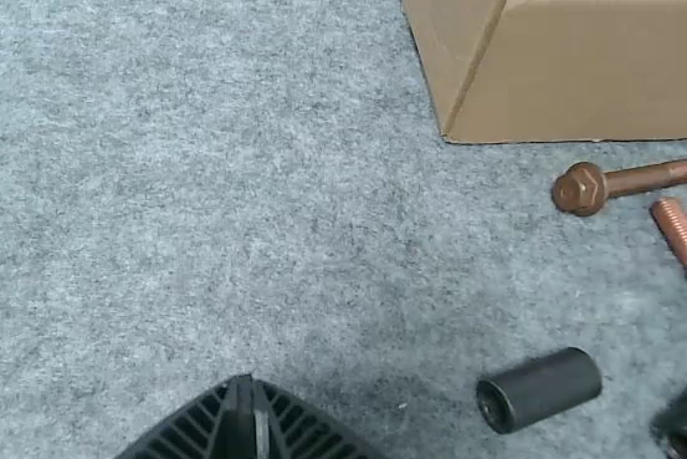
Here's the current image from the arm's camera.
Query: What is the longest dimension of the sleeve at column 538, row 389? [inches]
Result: 1.5 inches
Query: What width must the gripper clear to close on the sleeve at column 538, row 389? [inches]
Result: 0.7 inches
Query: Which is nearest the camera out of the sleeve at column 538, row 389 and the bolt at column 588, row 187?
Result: the sleeve
